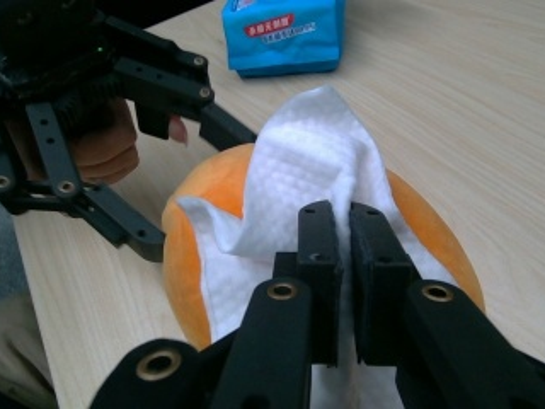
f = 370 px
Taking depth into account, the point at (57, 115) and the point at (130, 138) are 46 millimeters apart.
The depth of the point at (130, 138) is 219 millimeters.
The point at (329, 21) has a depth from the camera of 331 millimeters.
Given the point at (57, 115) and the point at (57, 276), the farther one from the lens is the point at (57, 276).
